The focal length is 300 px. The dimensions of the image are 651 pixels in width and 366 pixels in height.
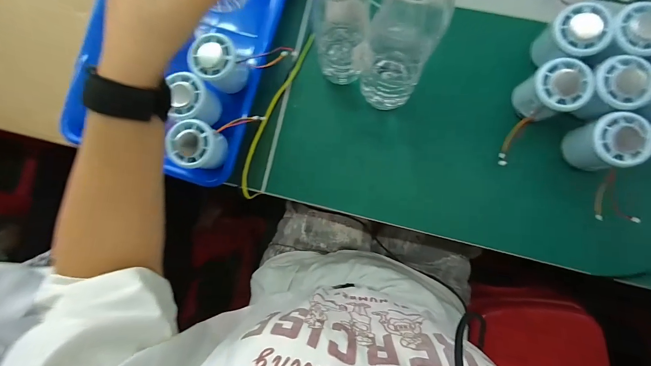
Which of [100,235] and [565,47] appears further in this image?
[565,47]

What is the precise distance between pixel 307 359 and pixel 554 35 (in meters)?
0.409

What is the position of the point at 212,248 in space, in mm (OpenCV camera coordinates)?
(-305, 177, 801)

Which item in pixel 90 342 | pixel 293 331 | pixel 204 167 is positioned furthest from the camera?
pixel 204 167

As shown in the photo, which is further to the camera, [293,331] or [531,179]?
[531,179]

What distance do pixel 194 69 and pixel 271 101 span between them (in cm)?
9.7

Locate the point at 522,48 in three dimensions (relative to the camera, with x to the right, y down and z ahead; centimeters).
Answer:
(25.5, -17.5, 38.4)

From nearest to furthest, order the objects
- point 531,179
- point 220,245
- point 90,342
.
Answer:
point 90,342 → point 531,179 → point 220,245

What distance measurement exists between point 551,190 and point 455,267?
21.3cm

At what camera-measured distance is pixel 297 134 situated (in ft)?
1.359

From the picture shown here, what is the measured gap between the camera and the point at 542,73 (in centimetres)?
32.2

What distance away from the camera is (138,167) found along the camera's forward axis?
0.250 m

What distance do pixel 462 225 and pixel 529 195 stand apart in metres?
0.103

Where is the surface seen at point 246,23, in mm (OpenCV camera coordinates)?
(-113, -226, 420)

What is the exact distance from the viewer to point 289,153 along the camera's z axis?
41.5cm

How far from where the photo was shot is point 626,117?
311mm

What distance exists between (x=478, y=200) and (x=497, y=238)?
6.2 centimetres

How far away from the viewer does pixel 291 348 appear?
9.26 inches

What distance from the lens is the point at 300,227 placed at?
0.557m

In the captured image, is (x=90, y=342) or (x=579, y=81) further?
(x=579, y=81)

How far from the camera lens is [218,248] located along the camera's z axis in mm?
810

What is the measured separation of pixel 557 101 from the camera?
0.317m

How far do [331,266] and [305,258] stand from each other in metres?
0.071
